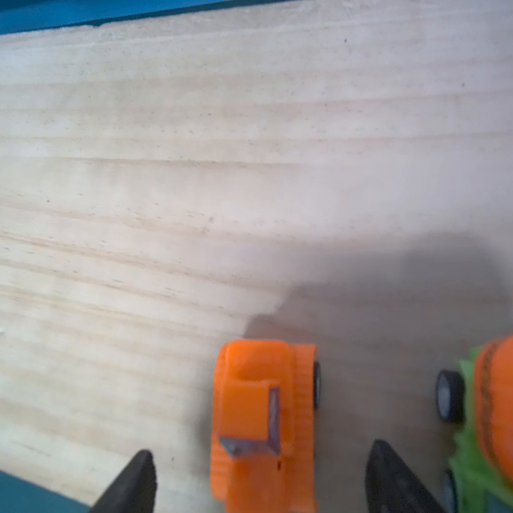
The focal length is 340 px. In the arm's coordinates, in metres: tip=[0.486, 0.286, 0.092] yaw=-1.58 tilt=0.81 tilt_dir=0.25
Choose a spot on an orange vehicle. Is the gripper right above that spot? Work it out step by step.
Orange vehicle: at (267, 382)
Spot straight below the gripper: (251, 465)
Offset right in the picture: about 0.009 m
Offset up in the picture: about 0.020 m
Picture right, in the arm's axes = (cos(yaw), sin(yaw)) = (cos(-1.58), sin(-1.58)) = (-0.009, -1.000)
Picture up, in the arm's axes = (-sin(yaw), cos(yaw)) = (1.000, -0.009)
Move = offset right * picture right + offset up * picture up = 0.009 * (-0.009, -1.000) + 0.020 * (1.000, -0.009) = (0.020, -0.009) m
Target = tip + move = (0.486, 0.286) + (0.020, -0.009) = (0.506, 0.277) m
Distance to move = sqrt(0.020^2 + (-0.009)^2) = 0.022 m
Lined up (within 0.02 m)? 0.022 >= 0.02, so no
